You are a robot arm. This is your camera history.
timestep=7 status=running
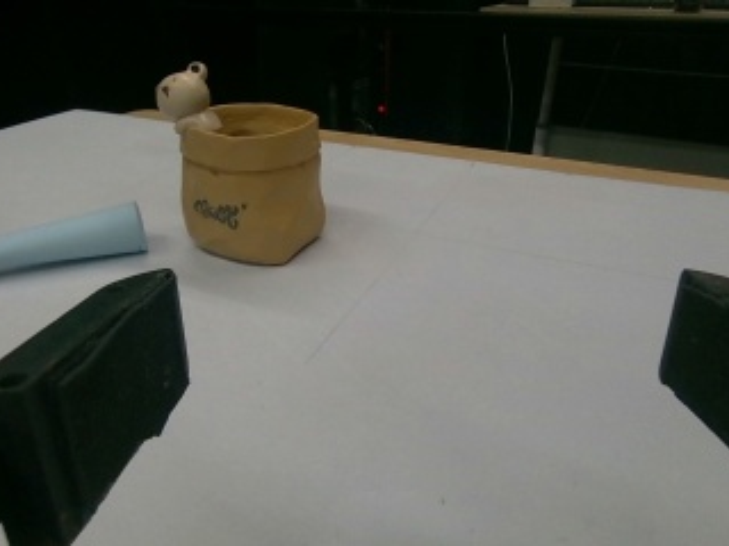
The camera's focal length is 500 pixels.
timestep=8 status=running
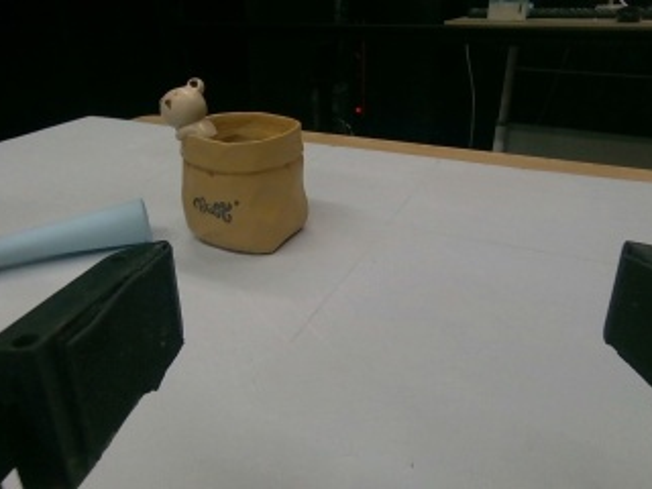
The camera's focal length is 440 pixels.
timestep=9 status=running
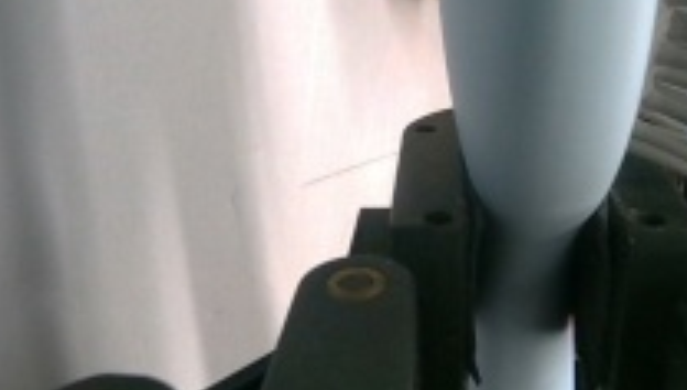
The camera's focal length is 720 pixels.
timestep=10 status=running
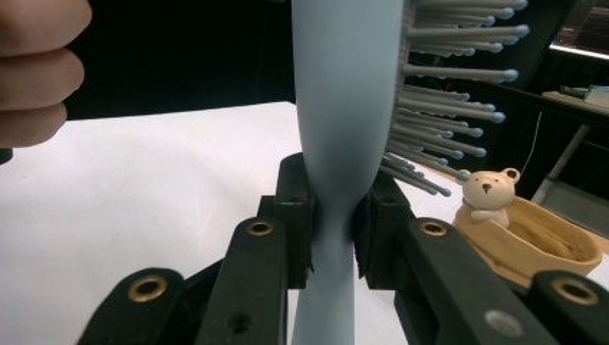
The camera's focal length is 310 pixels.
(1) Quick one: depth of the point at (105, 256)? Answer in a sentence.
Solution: Its depth is about 0.209 m.
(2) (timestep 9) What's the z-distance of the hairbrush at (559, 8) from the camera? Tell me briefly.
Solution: Looks like 0.064 m.
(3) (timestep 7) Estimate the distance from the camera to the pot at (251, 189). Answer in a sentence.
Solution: It's roughly 0.264 m from the lens.
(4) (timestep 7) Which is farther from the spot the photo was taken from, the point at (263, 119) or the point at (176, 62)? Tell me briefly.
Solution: The point at (176, 62), by depth.
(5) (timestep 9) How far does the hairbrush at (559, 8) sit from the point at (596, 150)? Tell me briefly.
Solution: About 0.018 m, straight-line.
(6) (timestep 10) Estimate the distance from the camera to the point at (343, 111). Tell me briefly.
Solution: Estimated at 0.069 m.
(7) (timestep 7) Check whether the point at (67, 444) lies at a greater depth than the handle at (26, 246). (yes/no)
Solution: No.
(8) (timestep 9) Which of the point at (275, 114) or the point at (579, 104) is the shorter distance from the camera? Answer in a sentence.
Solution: The point at (579, 104) is nearer.
